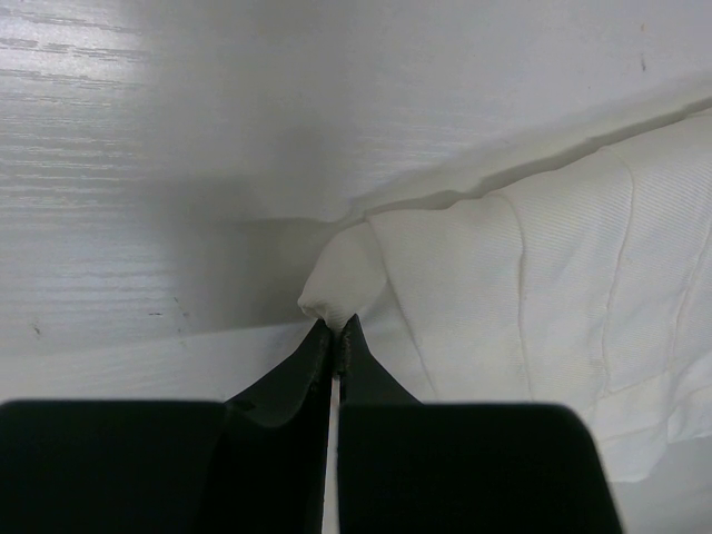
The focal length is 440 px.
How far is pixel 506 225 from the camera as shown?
0.152 metres

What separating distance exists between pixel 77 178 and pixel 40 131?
1.3cm

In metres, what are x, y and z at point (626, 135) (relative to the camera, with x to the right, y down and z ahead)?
(0.099, -0.050, 0.159)

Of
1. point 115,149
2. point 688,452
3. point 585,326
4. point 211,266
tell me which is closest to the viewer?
point 115,149

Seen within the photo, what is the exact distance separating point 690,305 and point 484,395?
0.113m

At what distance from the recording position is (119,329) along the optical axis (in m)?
0.132

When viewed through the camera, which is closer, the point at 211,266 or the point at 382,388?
the point at 382,388

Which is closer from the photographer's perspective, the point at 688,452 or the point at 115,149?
the point at 115,149

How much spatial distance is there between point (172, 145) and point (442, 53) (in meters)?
0.078

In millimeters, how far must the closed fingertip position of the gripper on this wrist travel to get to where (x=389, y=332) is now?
25

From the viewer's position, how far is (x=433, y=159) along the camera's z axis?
138 millimetres

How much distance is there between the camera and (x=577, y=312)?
7.47 inches

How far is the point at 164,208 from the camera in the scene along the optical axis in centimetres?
11.9

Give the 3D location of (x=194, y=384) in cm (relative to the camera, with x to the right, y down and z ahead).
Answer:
(-5.6, 3.9, 15.0)

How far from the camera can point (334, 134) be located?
0.125m

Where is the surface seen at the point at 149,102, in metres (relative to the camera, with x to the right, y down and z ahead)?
(-0.051, -0.041, 0.106)

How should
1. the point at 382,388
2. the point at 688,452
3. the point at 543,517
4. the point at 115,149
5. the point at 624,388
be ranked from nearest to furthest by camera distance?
the point at 543,517
the point at 382,388
the point at 115,149
the point at 624,388
the point at 688,452

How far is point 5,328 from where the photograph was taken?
0.397ft

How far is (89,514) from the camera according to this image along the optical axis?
29 mm

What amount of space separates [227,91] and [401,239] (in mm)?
68

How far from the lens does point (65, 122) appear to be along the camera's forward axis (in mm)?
103

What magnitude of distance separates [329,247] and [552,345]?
4.69 inches

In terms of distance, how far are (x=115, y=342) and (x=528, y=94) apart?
0.151 meters

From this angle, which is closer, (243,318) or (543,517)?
(543,517)

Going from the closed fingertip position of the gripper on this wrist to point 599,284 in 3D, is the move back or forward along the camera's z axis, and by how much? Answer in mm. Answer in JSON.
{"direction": "forward", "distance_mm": 35}

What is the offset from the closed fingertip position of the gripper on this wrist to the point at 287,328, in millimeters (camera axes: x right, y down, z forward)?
(-18, 3, 2)

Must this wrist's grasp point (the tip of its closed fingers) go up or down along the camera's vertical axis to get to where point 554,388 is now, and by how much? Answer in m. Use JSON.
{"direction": "down", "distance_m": 0.041}
